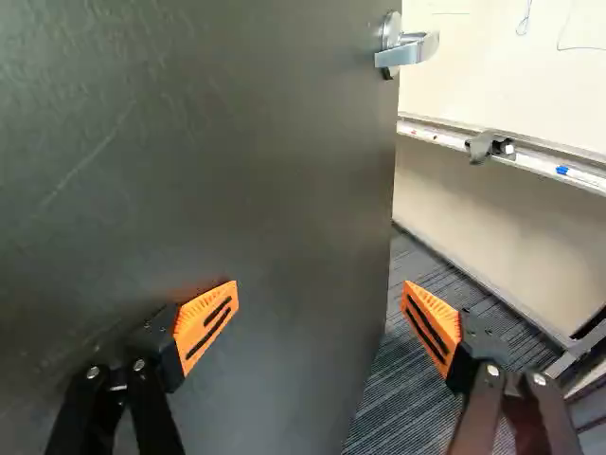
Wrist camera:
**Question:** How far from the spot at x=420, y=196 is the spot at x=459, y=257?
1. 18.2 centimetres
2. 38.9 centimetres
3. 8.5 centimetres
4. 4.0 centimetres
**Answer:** 2. 38.9 centimetres

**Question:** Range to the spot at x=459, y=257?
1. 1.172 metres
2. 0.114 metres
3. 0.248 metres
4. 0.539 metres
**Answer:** 1. 1.172 metres

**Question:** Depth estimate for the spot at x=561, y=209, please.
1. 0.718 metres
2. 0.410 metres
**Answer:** 1. 0.718 metres

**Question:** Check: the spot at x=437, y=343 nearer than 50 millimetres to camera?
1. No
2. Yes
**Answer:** 1. No

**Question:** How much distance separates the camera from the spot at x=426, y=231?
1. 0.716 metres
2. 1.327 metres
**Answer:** 2. 1.327 metres

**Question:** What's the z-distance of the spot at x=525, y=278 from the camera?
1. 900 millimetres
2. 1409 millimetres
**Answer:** 1. 900 millimetres

